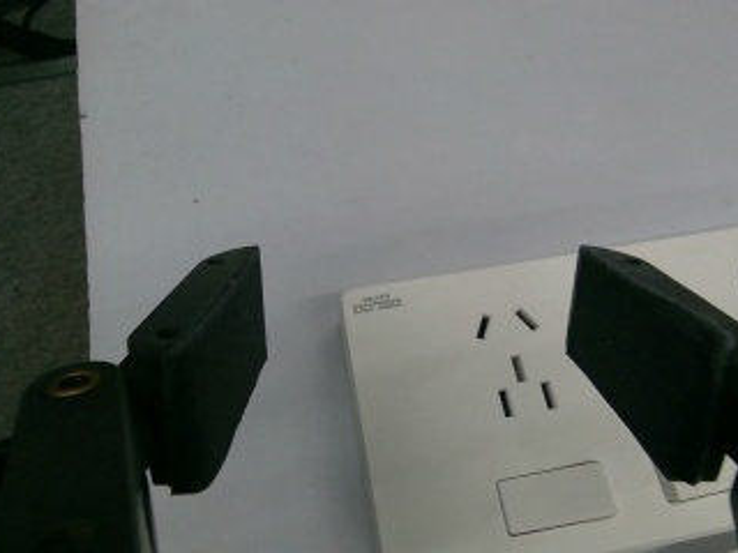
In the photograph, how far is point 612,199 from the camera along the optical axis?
20.0 cm

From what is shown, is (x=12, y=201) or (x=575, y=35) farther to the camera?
(x=12, y=201)

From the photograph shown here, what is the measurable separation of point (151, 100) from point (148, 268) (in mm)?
86

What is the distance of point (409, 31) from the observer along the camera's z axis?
0.240 metres

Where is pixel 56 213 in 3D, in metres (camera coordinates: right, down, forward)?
(-0.611, -0.124, 0.995)

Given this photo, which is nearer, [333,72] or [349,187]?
[349,187]

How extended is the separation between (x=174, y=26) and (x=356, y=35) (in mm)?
89

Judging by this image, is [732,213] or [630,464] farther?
[732,213]

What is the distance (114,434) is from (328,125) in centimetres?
17.9

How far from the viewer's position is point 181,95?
0.230 m

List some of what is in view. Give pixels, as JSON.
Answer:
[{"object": "power strip", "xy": [589, 390]}]

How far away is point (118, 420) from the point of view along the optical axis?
0.065m

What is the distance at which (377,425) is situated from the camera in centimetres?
14.3

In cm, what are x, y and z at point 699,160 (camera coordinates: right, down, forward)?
(14.0, -4.9, 20.6)

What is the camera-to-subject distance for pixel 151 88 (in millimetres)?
232

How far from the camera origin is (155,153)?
21.7cm

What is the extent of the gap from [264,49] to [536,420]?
20.3 cm

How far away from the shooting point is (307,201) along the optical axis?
203mm
